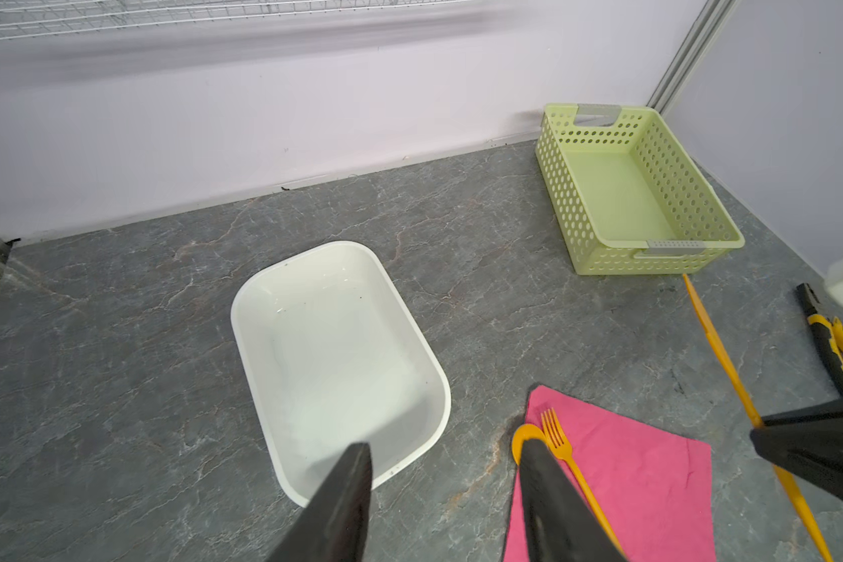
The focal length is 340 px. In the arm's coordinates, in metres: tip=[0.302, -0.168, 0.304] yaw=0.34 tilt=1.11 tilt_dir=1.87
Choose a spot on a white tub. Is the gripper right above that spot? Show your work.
White tub: at (345, 375)
Spot straight below the gripper: (412, 519)
Offset right in the image ≈ -0.082 m
Offset up in the image ≈ 0.126 m
Image right, in the arm's axes = (cos(yaw), sin(yaw)) = (cos(0.34), sin(0.34)) = (0.943, 0.333)
Image up, in the arm's axes = (-sin(yaw), cos(yaw)) = (-0.333, 0.943)
Move = offset right × image right + offset up × image up = -0.082 × (0.943, 0.333) + 0.126 × (-0.333, 0.943) = (-0.119, 0.092) m
Goal = tip + move = (0.302, -0.168) + (-0.119, 0.092) = (0.183, -0.076) m
Length of the move = √((-0.119)² + 0.092²) = 0.150 m
Lined up (within 0.02 m)? 0.150 ≥ 0.02, so no
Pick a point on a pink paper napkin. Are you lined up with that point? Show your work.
Pink paper napkin: at (646, 469)
Spot straight below the gripper: (412, 519)
Offset right in the image ≈ 0.248 m
Offset up in the image ≈ 0.039 m
Image right, in the arm's axes = (cos(yaw), sin(yaw)) = (cos(0.34), sin(0.34)) = (0.943, 0.333)
Image up, in the arm's axes = (-sin(yaw), cos(yaw)) = (-0.333, 0.943)
Move = offset right × image right + offset up × image up = 0.248 × (0.943, 0.333) + 0.039 × (-0.333, 0.943) = (0.221, 0.119) m
Goal = tip + move = (0.302, -0.168) + (0.221, 0.119) = (0.523, -0.049) m
Length of the move = √(0.221² + 0.119²) = 0.251 m
Lined up (within 0.02 m)? 0.251 ≥ 0.02, so no
